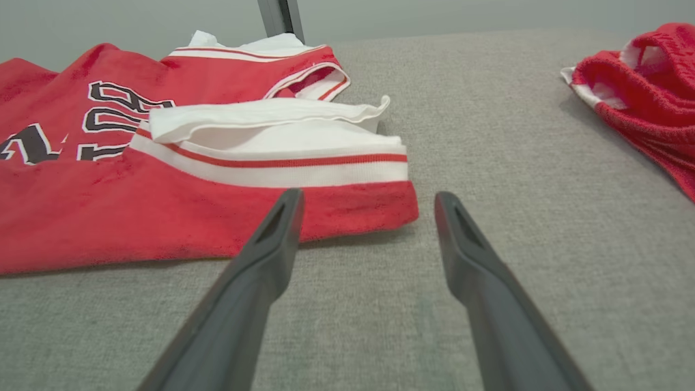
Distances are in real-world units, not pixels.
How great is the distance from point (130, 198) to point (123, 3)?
643 mm

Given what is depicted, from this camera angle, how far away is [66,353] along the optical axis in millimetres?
142

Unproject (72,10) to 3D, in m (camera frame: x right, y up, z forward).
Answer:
(-0.513, 0.345, 0.628)

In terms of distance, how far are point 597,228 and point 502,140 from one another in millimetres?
74

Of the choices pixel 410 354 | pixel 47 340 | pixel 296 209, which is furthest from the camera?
pixel 47 340

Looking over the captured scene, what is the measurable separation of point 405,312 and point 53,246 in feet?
0.55

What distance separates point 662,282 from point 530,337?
0.390 ft

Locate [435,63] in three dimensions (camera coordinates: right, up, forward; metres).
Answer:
(0.078, 0.119, 0.291)

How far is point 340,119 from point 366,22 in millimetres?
537

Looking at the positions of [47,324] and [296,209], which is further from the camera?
[47,324]

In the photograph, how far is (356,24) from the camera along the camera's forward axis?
63.9cm

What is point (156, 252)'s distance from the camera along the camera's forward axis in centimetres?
15.9

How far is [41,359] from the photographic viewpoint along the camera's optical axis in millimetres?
142

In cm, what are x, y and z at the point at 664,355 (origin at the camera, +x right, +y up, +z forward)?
(11.6, -5.9, 11.3)

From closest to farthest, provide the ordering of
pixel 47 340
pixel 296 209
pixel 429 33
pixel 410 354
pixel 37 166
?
1. pixel 296 209
2. pixel 410 354
3. pixel 47 340
4. pixel 37 166
5. pixel 429 33

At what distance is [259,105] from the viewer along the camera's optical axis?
19.4cm

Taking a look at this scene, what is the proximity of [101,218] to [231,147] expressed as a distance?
0.07 metres

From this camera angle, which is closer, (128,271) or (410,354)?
(410,354)

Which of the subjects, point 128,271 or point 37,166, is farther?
point 37,166

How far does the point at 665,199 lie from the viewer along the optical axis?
0.16 m

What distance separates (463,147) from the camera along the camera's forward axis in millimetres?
199

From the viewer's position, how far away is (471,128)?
211 mm

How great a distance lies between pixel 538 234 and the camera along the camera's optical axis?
0.15 m
